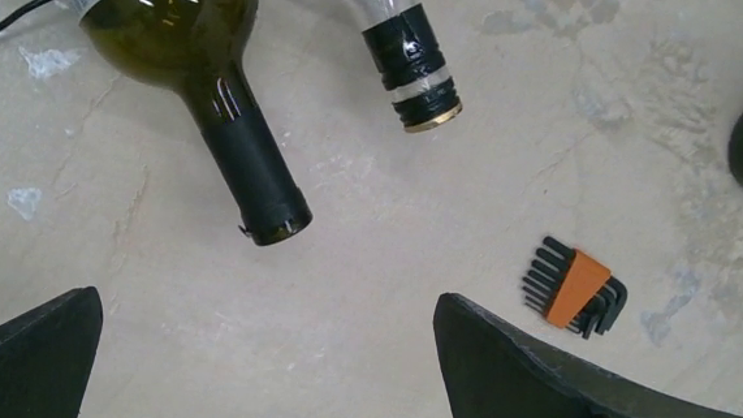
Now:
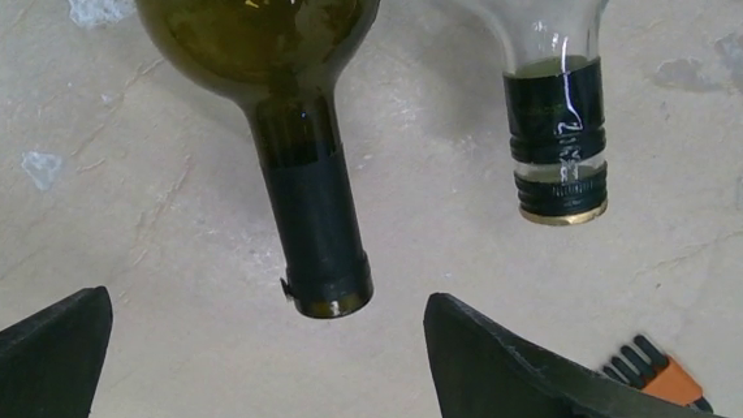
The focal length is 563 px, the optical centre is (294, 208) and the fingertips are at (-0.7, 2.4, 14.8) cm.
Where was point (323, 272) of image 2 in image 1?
[268, 201]
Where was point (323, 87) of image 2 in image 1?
[231, 57]
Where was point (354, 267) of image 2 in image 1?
[291, 196]
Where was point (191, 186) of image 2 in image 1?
[152, 190]
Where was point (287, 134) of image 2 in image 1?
[213, 100]
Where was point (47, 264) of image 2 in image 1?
[43, 286]
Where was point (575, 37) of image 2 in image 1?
out of view
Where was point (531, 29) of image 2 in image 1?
out of view
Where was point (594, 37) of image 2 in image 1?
out of view
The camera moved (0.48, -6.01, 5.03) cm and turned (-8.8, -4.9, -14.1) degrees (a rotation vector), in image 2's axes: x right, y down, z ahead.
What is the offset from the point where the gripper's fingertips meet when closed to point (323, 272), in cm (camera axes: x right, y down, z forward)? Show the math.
Same point in image 1: (268, 201)
Lens distortion: small
Corrected for the turn = (268, 201) rotated by (8.8, 4.9, 14.1) degrees = (329, 114)
Parallax in y = 114 − 272 = -158 px
Pixels from centre = 114 − 208 = -94 px
Depth = (focal length × move down − pixels from centre × move ahead) / parallax = (563 × (-6.01) − (-94) × 5.03) / (-158) = (-3383.63 − (-472.82)) / (-158) = -2910.81 / (-158) = 18.4 cm
Right of the camera = (x − centre x) × depth / focal length = (323 − 294) × 18.4 / 563 = 0.9 cm
Down from the camera = (y − centre y) × depth / focal length = (272 − 208) × 18.4 / 563 = 2.1 cm
From the fingertips = (right, down, depth) − fingertips = (0.9, 2.1, 18.4) − (-0.7, 2.4, 14.8) = (1.6, -0.3, 3.6) cm
Would the fingertips close on that exact spot? no
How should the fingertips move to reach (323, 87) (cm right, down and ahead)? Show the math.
Same point in image 1: (231, 57)
Lens distortion: small
Corrected for the turn = (231, 57) rotated by (8.8, 4.9, 14.1) degrees = (328, -45)
Parallax in y = -45 − 87 = -132 px
Pixels from centre = -45 − 208 = -253 px
Depth = (focal length × move down − pixels from centre × move ahead) / parallax = (563 × (-6.01) − (-253) × 5.03) / (-132) = (-3383.63 − (-1272.59)) / (-132) = -2111.04 / (-132) = 16.0 cm
Right of the camera = (x − centre x) × depth / focal length = (323 − 294) × 16.0 / 563 = 0.8 cm
Down from the camera = (y − centre y) × depth / focal length = (87 − 208) × 16.0 / 563 = -3.4 cm
From the fingertips = (right, down, depth) − fingertips = (0.8, -3.4, 16.0) − (-0.7, 2.4, 14.8) = (1.5, -5.8, 1.2) cm
Would the fingertips close on that exact spot? no
